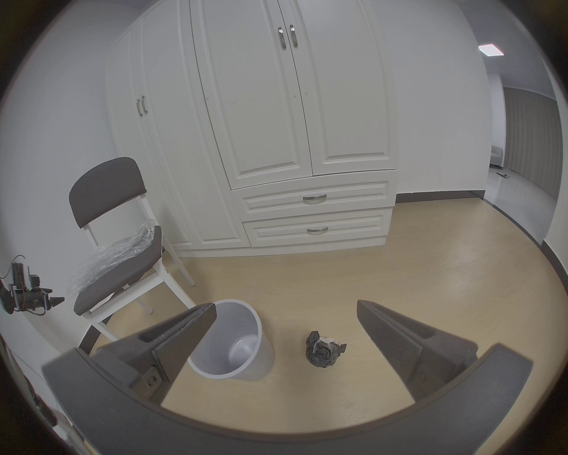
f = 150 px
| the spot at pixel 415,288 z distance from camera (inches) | 21.0 |
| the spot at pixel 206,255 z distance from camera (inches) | 40.3 |
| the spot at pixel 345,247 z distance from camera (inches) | 33.0 |
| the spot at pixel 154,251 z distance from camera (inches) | 14.4 |
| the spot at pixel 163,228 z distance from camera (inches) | 36.5 |
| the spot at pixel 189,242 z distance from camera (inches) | 38.2 |
